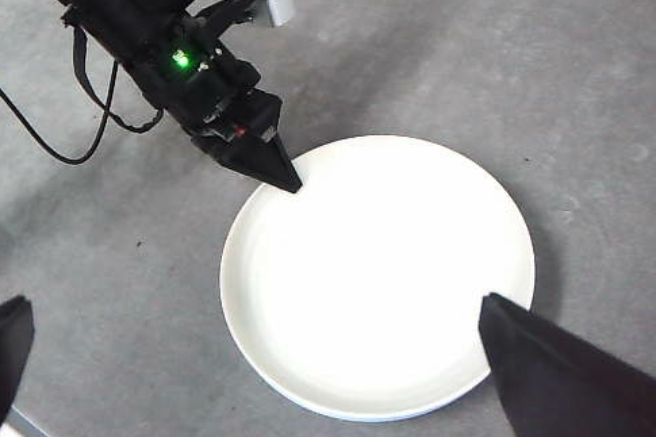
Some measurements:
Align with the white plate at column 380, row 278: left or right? Right
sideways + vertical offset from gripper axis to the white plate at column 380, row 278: Right: 8.7cm, down: 15.4cm
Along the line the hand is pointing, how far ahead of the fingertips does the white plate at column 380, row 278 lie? 26.4cm
